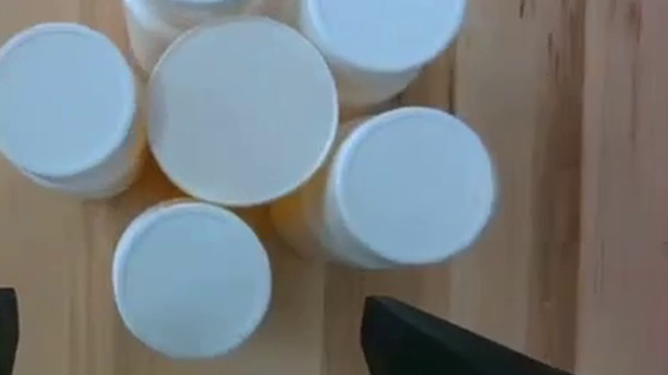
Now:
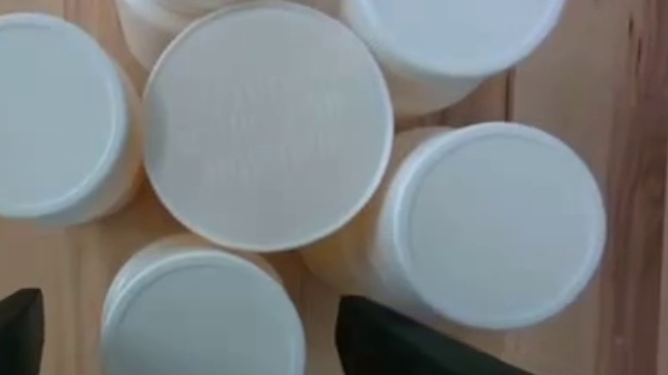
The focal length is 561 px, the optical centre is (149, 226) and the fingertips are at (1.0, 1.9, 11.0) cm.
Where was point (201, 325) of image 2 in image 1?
[190, 260]
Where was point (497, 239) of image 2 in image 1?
[414, 196]
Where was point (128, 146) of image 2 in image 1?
[136, 127]
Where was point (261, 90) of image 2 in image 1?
[237, 84]
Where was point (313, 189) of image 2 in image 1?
[276, 157]
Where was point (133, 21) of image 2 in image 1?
[138, 31]
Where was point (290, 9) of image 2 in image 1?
[260, 21]
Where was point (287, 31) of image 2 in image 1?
[257, 40]
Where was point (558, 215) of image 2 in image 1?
[459, 179]
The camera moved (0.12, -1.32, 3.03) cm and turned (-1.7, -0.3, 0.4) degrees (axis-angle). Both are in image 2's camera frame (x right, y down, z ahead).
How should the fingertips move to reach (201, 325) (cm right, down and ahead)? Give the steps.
Same point in image 1: (190, 260)
Lens distortion: small
Without the rotation = (190, 260) rotated by (1.7, 0.3, -0.4) degrees = (193, 243)
Parallax in y = 243 − 325 = -82 px
Pixels from centre = 243 − 226 = 17 px
Depth = (focal length × move down − pixels from centre × move ahead) / parallax = (561 × (-1.32) − 17 × 3.03) / (-82) = (-740.52 − 51.51) / (-82) = -792.03 / (-82) = 9.7 cm
Right of the camera = (x − centre x) × depth / focal length = (201 − 149) × 9.7 / 561 = 0.9 cm
Down from the camera = (y − centre y) × depth / focal length = (325 − 226) × 9.7 / 561 = 1.7 cm
Offset = (right, down, depth) − fingertips = (0.9, 1.7, 9.7) − (1.0, 1.9, 11.0) = (-0.1, -0.2, -1.3) cm
Between the fingers? yes
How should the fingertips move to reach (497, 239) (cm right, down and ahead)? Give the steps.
Same point in image 1: (414, 196)
Lens distortion: small
Without the rotation = (414, 196) rotated by (1.7, 0.3, -0.4) degrees = (418, 177)
Parallax in x = 418 − 497 = -79 px
Pixels from centre = 418 − 149 = 269 px
Depth = (focal length × move right − pixels from centre × move ahead) / parallax = (561 × 0.12 − 269 × 3.03) / (-79) = (67.32 − 815.07) / (-79) = -747.75 / (-79) = 9.5 cm
Right of the camera = (x − centre x) × depth / focal length = (497 − 149) × 9.5 / 561 = 5.9 cm
Down from the camera = (y − centre y) × depth / focal length = (239 − 226) × 9.5 / 561 = 0.2 cm
Offset = (right, down, depth) − fingertips = (5.9, 0.2, 9.5) − (1.0, 1.9, 11.0) = (4.9, -1.7, -1.5) cm
Between the fingers? no
